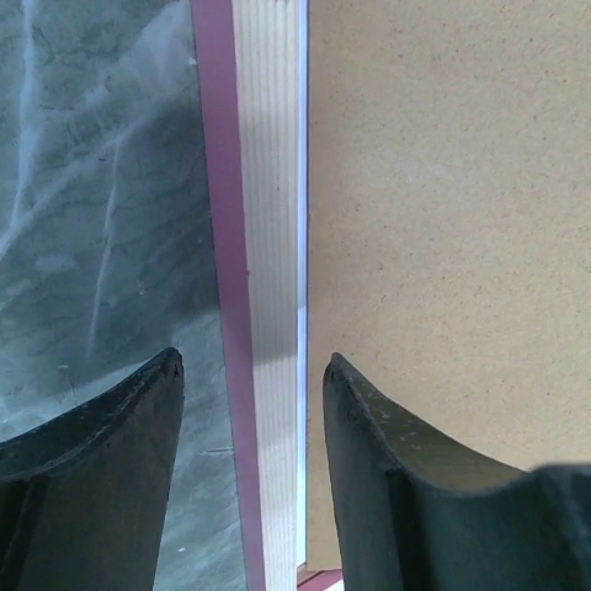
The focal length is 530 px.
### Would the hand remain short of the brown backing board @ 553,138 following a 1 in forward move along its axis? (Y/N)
Y

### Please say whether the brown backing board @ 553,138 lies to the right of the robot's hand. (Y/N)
Y

